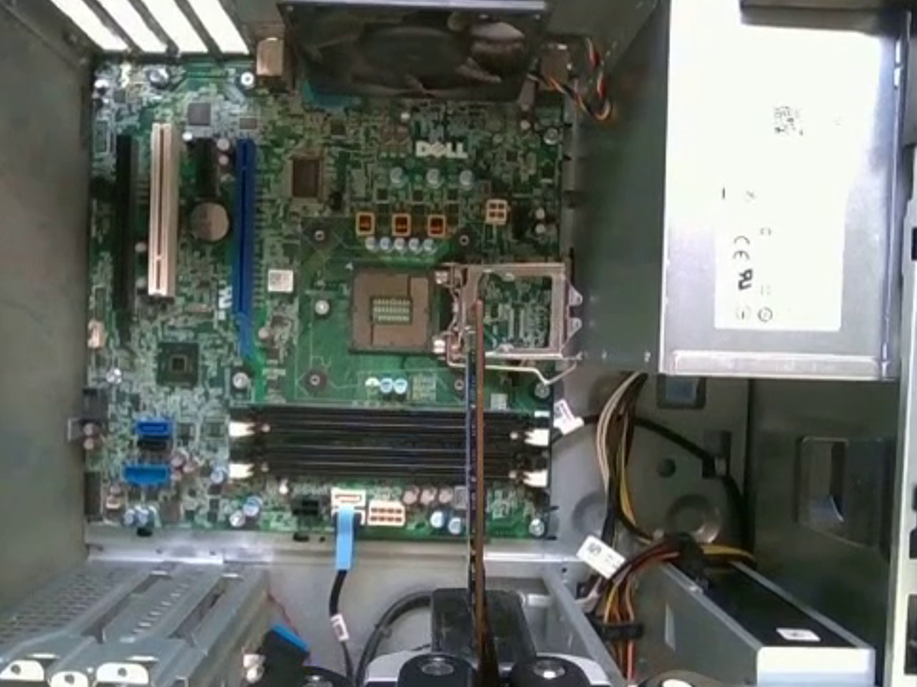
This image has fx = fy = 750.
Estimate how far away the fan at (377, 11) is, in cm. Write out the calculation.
Physical size ≈ 8.9 cm
Edge pixels: (282, 9), (546, 16)
Size in the image = √((546 - 282)² + (16 - 9)²) = 264 px
Distance = focal length · physical size / size in the image = 750 · 8.9 / 264 = 25.3 cm
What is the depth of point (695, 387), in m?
0.402
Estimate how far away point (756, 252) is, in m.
0.249
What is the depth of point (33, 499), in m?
0.346
